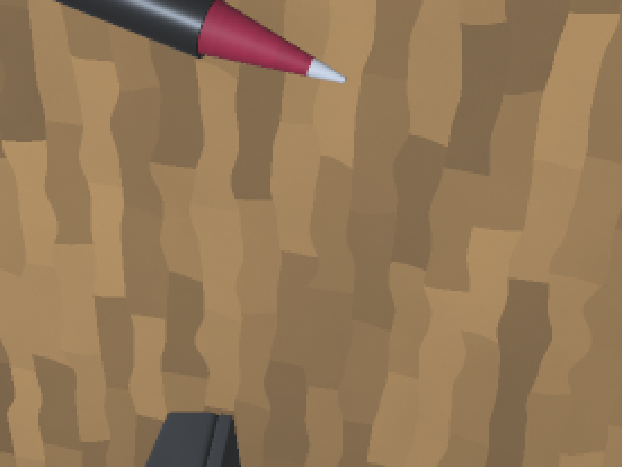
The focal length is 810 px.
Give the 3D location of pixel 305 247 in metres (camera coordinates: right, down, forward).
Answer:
(-0.002, 0.004, 0.261)

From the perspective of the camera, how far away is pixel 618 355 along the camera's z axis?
251 millimetres

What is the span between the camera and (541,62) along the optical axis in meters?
0.216

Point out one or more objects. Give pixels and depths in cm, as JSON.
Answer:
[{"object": "marker", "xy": [149, 3], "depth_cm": 21.7}]

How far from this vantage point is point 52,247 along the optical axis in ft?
0.938

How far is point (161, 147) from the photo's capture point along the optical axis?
0.845 ft

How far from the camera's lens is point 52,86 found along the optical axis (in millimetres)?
257

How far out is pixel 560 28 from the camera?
0.211 metres

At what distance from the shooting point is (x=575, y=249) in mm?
239

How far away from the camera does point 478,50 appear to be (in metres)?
0.219
